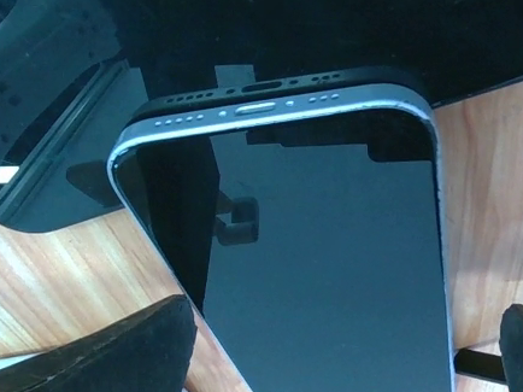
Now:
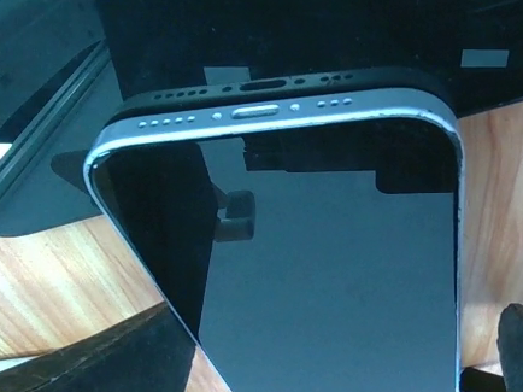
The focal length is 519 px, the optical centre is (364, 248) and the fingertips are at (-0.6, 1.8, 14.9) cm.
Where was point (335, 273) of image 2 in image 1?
[332, 254]
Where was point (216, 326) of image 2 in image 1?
[226, 310]
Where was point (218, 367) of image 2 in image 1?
[230, 354]
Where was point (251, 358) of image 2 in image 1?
[260, 344]
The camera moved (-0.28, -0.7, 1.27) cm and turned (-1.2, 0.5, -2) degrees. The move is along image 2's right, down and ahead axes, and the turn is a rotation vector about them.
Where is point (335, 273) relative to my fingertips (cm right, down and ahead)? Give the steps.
Match in image 1: (332, 254)
Lens distortion: small
Without the rotation = (332, 254) rotated by (1.2, -0.5, 2) degrees = (327, 242)
Shift in y = 242 − 273 = -31 px
Pixels from centre = 242 − 248 = -6 px
Depth = (focal length × move down − pixels from centre × move ahead) ÷ shift = (519 × (-0.7) − (-6) × 1.27) ÷ (-31) = (-363.3 − (-7.62)) ÷ (-31) = -355.68 ÷ (-31) = 11.5 cm
Right of the camera = (x − centre x) × depth ÷ focal length = (335 − 364) × 11.5 ÷ 519 = -0.6 cm
Down from the camera = (y − centre y) × depth ÷ focal length = (273 − 248) × 11.5 ÷ 519 = 0.6 cm
Offset = (right, down, depth) − fingertips = (-0.6, 0.6, 11.5) − (-0.6, 1.8, 14.9) = (0.0, -1.2, -3.4) cm
Would closing now pinch that exact spot? no
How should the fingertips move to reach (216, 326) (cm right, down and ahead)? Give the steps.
Match in image 1: (226, 310)
Lens distortion: small
Without the rotation = (226, 310) rotated by (1.2, -0.5, 2) degrees = (220, 294)
Shift in y = 294 − 326 = -32 px
Pixels from centre = 294 − 248 = 46 px
Depth = (focal length × move down − pixels from centre × move ahead) ÷ shift = (519 × (-0.7) − 46 × 1.27) ÷ (-32) = (-363.3 − 58.42) ÷ (-32) = -421.72 ÷ (-32) = 13.2 cm
Right of the camera = (x − centre x) × depth ÷ focal length = (216 − 364) × 13.2 ÷ 519 = -3.8 cm
Down from the camera = (y − centre y) × depth ÷ focal length = (326 − 248) × 13.2 ÷ 519 = 2.0 cm
Offset = (right, down, depth) − fingertips = (-3.8, 2.0, 13.2) − (-0.6, 1.8, 14.9) = (-3.2, 0.2, -1.7) cm
Would closing now pinch that exact spot? maybe
